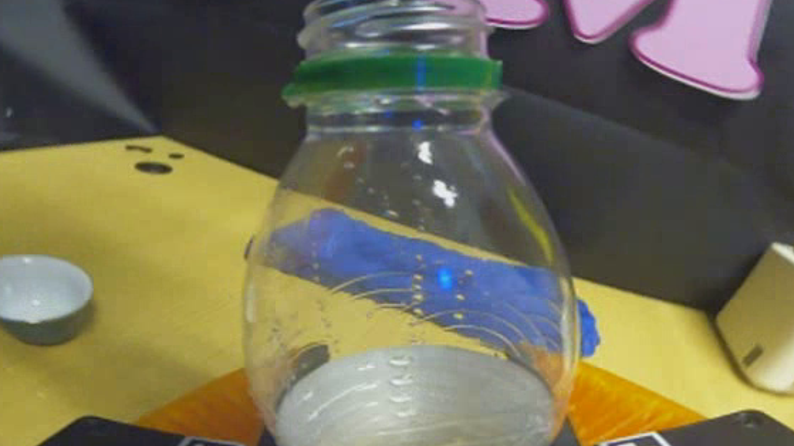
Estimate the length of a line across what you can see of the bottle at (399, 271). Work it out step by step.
Physical span ≈ 5.9 cm
Opposite edges: (247, 271), (567, 271)
Apparent span = 567 − 247 = 320 px
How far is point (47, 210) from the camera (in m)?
0.382
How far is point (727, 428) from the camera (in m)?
0.065
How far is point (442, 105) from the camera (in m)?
0.075
